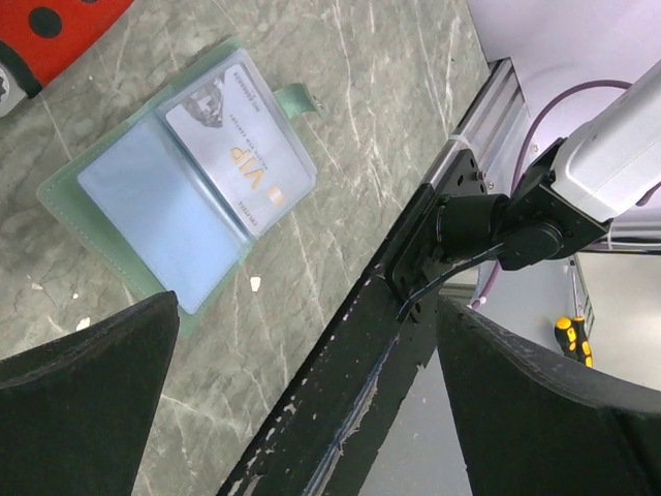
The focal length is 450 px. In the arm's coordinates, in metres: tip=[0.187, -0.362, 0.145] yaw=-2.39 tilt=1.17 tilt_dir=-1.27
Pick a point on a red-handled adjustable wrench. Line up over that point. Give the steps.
Red-handled adjustable wrench: pixel (27, 36)
Going straight down, the gripper lands at: (139, 297)
Offset right in the image ≈ -0.064 m
Offset up in the image ≈ 0.113 m
Image right, in the arm's axes = (cos(yaw), sin(yaw)) = (cos(-2.39), sin(-2.39)) = (-0.731, -0.683)
Image up, in the arm's axes = (-sin(yaw), cos(yaw)) = (0.683, -0.731)
Move = offset right * image right + offset up * image up = -0.064 * (-0.731, -0.683) + 0.113 * (0.683, -0.731) = (0.124, -0.039) m
Goal = tip + move = (0.187, -0.362) + (0.124, -0.039) = (0.311, -0.401) m
Distance to move = sqrt(0.124^2 + (-0.039)^2) = 0.130 m
Lined up before moving (within 0.02 m)? 0.130 >= 0.02, so no
